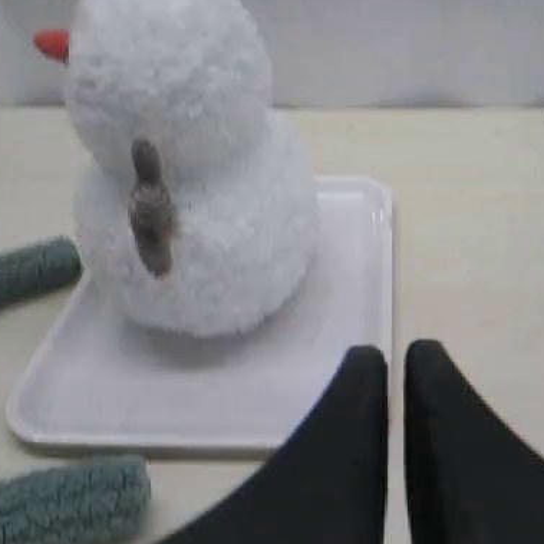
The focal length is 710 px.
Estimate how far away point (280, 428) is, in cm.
35.4
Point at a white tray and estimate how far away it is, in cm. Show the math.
Location: (112, 383)
Opposite edges: (13, 430), (393, 274)
Span in the image = sqrt((393 - 13)^2 + (430 - 274)^2) = 411 px
Actual span: about 23.1 cm
Distance from the camera = focal length * actual span / span in the image = 710 * 23.1 / 411 = 39.9 cm
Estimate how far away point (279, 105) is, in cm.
71.1
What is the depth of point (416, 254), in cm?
48.6
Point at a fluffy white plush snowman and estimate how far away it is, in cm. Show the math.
Location: (198, 200)
Opposite edges: (88, 168), (288, 127)
Span in the image = sqrt((288 - 88)^2 + (168 - 127)^2) = 204 px
Actual span: about 10.3 cm
Distance from the camera = focal length * actual span / span in the image = 710 * 10.3 / 204 = 35.8 cm
